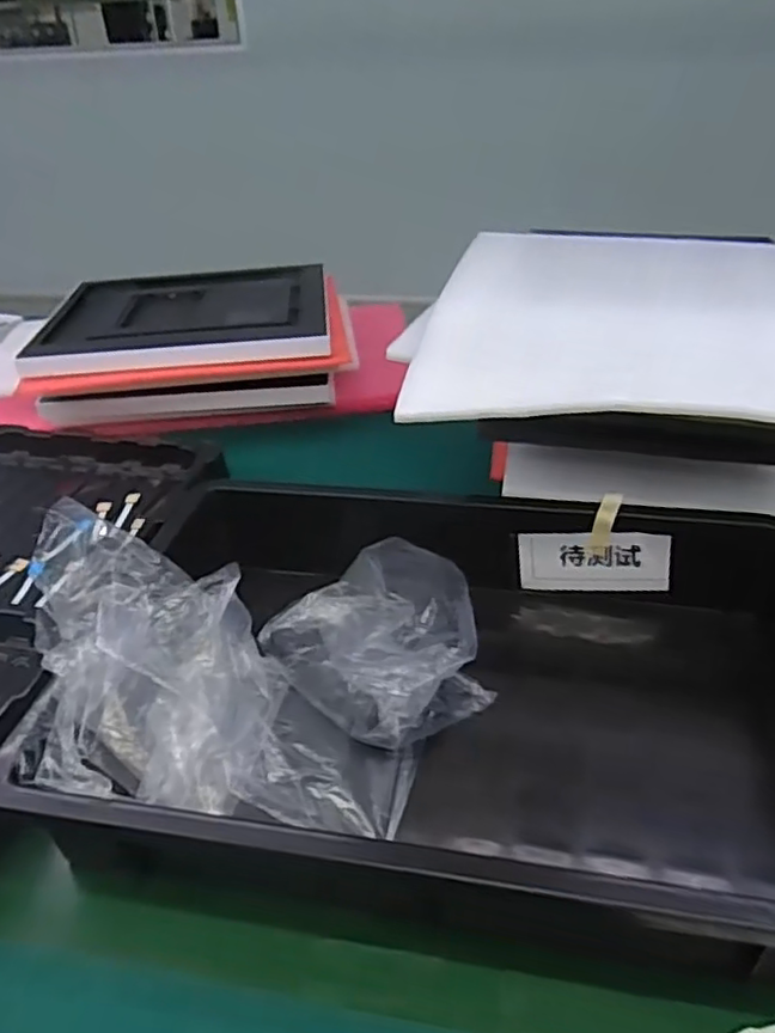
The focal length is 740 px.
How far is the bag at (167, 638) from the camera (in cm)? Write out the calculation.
Opposite edges: (83, 506), (85, 794)
Actual span ≈ 16.8 cm
Apparent span = √((85 − 83)² + (794 − 506)²) = 288 px
Depth = focal length × actual span / apparent span = 740 × 16.8 / 288 = 43.2 cm
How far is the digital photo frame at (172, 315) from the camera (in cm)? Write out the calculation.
Opposite edges: (19, 351), (329, 326)
Actual span ≈ 34.4 cm
Apparent span = √((329 − 19)² + (351 − 326)²) = 311 px
Depth = focal length × actual span / apparent span = 740 × 34.4 / 311 = 81.9 cm
